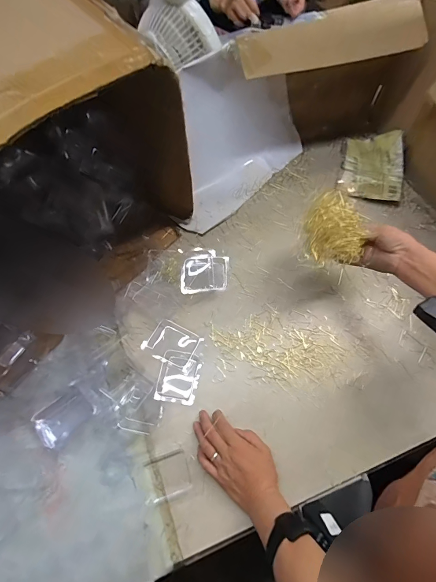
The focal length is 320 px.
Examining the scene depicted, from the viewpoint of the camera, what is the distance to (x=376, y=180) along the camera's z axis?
2.476 ft

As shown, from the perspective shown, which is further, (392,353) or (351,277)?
(351,277)

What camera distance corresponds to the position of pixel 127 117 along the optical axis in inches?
20.42

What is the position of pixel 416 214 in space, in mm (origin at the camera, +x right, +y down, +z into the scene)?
(440, -170, 712)

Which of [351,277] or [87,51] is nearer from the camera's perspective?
[87,51]

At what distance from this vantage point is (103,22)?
405mm

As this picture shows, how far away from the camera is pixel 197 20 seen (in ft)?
2.283

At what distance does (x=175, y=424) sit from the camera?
20.85 inches

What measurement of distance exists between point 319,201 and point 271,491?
44.6 cm

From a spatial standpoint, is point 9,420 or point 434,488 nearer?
point 434,488

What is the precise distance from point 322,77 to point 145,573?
38.51 inches

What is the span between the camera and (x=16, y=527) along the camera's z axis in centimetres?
46.4

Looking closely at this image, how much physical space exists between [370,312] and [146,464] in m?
0.478

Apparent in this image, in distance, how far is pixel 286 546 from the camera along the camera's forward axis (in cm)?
35.8

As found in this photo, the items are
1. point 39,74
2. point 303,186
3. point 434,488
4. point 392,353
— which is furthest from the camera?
point 303,186

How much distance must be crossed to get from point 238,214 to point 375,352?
39.8cm

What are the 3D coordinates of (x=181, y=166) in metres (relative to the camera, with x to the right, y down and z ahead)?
(-0.066, -0.226, 0.586)

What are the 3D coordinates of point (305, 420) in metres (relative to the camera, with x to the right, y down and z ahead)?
(0.145, 0.214, 0.532)

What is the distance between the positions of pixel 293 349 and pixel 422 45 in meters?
0.636

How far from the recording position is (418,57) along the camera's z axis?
0.662 metres

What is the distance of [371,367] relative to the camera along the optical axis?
1.861 ft

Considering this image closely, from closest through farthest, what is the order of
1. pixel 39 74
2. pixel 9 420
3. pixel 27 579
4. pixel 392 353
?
pixel 39 74, pixel 27 579, pixel 9 420, pixel 392 353

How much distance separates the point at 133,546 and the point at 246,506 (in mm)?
172
